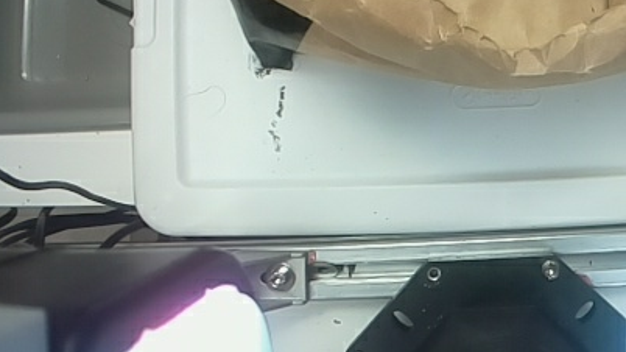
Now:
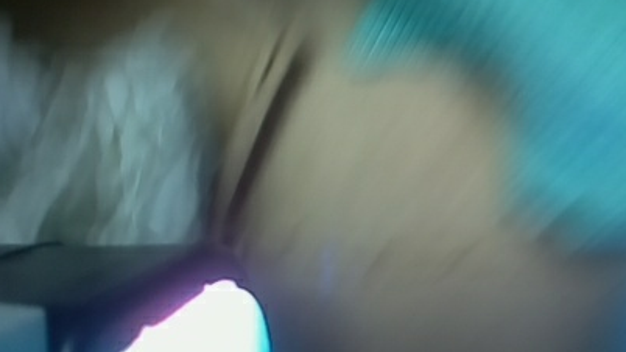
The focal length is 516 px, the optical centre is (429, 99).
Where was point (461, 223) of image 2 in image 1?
out of view
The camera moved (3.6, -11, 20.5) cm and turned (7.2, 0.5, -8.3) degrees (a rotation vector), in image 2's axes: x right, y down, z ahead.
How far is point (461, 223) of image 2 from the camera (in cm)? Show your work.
In image 1: out of view, so can't triangulate
Depth ≈ 10.5 cm
